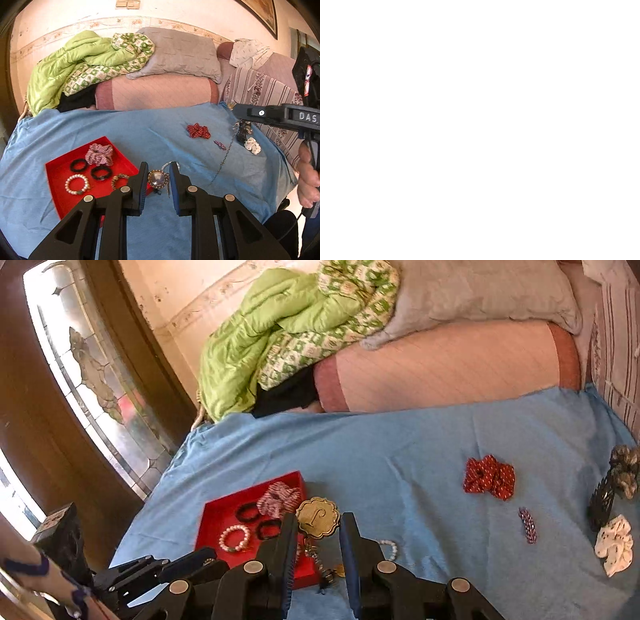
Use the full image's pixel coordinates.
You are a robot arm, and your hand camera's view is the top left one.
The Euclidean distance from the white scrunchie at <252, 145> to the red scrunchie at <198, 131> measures 255mm.
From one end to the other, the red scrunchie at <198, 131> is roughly 94mm.
